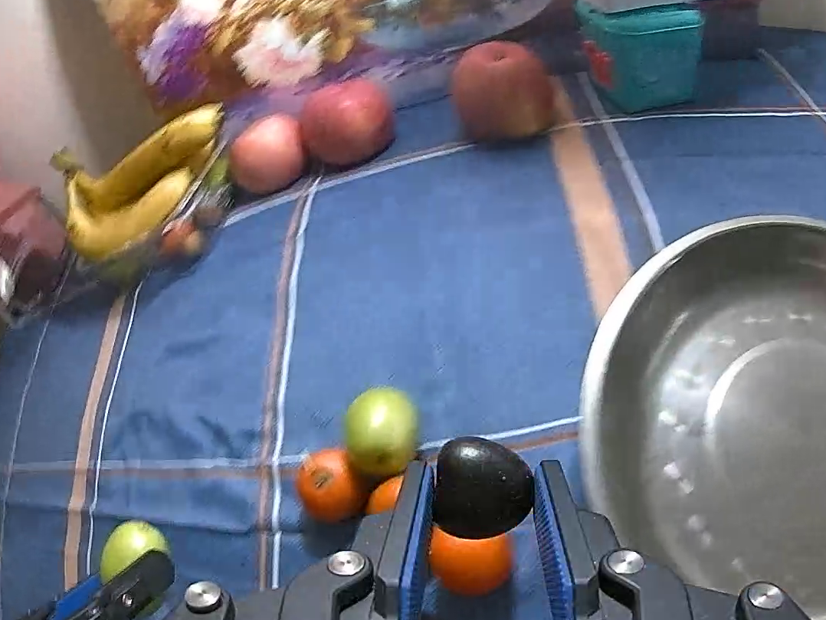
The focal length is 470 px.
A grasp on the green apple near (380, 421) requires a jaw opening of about 3 centimetres.
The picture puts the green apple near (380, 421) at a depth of 20 centimetres.
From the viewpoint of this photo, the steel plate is 20 centimetres away.
